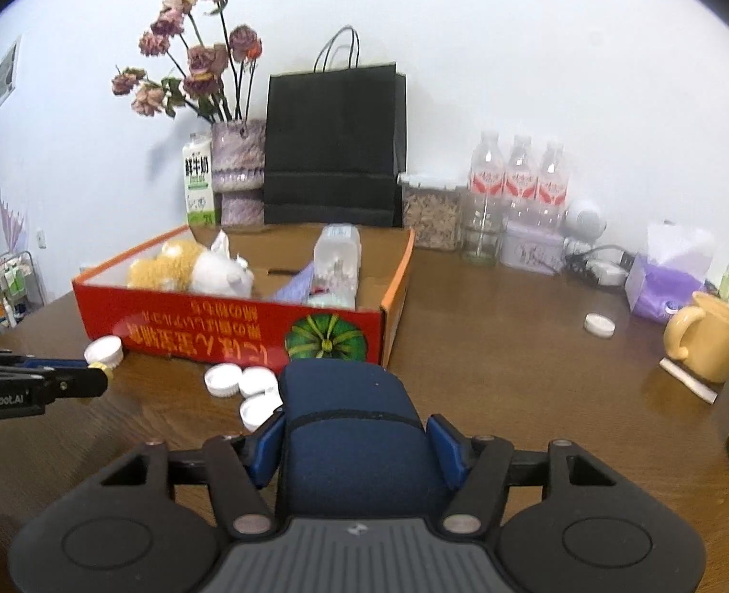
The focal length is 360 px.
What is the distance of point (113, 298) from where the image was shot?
268 mm

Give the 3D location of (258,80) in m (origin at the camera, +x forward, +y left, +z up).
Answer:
(0.674, 0.232, 0.496)

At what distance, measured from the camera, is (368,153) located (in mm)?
578

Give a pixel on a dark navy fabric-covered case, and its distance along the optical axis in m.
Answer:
(353,420), 0.112 m

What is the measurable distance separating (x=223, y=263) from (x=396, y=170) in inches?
14.08

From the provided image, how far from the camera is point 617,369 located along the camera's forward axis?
0.287 meters

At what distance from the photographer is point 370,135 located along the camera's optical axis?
564 millimetres

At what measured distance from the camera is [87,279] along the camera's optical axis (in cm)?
29.9

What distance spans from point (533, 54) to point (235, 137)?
0.600 meters

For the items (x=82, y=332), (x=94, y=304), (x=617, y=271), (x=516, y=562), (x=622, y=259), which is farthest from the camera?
(x=622, y=259)

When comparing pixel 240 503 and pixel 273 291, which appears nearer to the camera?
pixel 240 503

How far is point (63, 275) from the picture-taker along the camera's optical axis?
1170 mm

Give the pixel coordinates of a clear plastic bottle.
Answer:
(337,267)

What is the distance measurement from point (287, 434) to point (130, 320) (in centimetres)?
25.1

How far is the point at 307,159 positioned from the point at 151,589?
25.89 inches

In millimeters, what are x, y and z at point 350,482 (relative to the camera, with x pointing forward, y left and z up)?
(88, 4, -51)

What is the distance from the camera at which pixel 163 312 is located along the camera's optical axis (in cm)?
26.0

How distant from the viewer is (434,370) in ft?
0.947

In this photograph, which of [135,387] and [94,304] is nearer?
[135,387]
